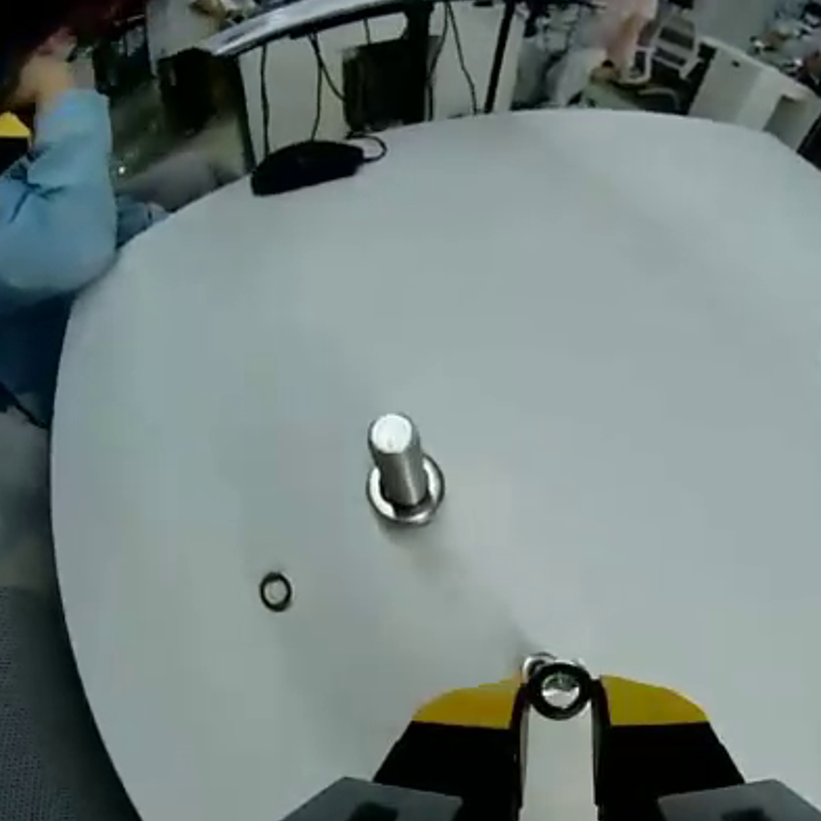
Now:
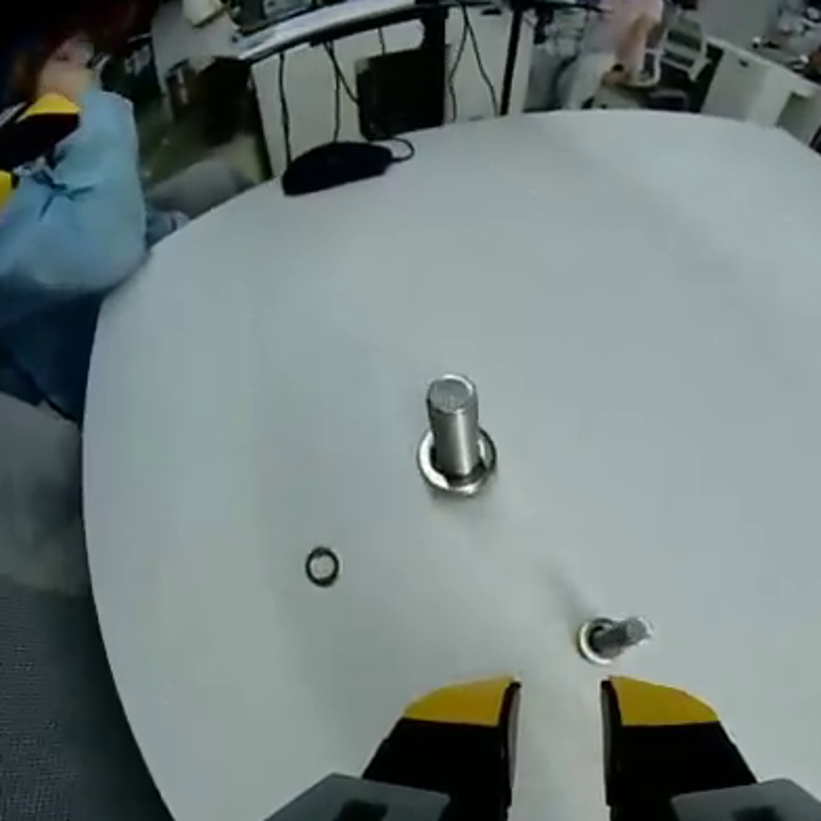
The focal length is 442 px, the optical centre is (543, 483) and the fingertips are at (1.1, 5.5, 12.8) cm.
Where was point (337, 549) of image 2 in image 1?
[290, 575]
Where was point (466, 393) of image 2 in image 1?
[409, 435]
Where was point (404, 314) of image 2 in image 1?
[363, 329]
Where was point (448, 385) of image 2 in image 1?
[390, 426]
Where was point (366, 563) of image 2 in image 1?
[318, 589]
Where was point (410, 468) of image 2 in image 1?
[359, 497]
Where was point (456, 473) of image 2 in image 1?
[404, 503]
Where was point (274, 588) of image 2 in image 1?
[229, 611]
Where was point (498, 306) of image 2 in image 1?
[460, 321]
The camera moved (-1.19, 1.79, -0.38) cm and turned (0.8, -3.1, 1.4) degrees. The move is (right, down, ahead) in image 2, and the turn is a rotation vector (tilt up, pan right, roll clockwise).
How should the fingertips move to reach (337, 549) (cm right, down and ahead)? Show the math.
Same point in image 1: (290, 575)
Lens distortion: too large to triangulate
Depth ≈ 19.2 cm
Right of the camera ≈ -9.8 cm
Down from the camera ≈ 3.1 cm
From the fingertips = (right, down, depth) − fingertips = (-9.8, 3.1, 19.2) − (1.1, 5.5, 12.8) = (-10.9, -2.4, 6.4) cm
Is that point where the fingertips would close? no
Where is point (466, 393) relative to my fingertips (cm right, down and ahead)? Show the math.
Same point in image 1: (409, 435)
Lens distortion: small
Corrected for the turn = (409, 435) rotated by (-0.8, 3.1, -1.4) degrees = (434, 445)
Shift in y = 445 − 393 = 52 px
Pixels from centre = 445 − 483 = -38 px
Depth = (focal length × move down − pixels from centre × move ahead) / shift = (442 × 1.79 − (-38) × (-0.38)) / 52 = (791.18 − 14.44) / 52 = 776.74 / 52 = 14.9 cm
Right of the camera = (x − centre x) × depth / focal length = (466 − 543) × 14.9 / 442 = -2.6 cm
Down from the camera = (y − centre y) × depth / focal length = (393 − 483) × 14.9 / 442 = -3.0 cm
From the fingertips = (right, down, depth) − fingertips = (-2.6, -3.0, 14.9) − (1.1, 5.5, 12.8) = (-3.7, -8.5, 2.1) cm
Is that point where the fingertips would close? no
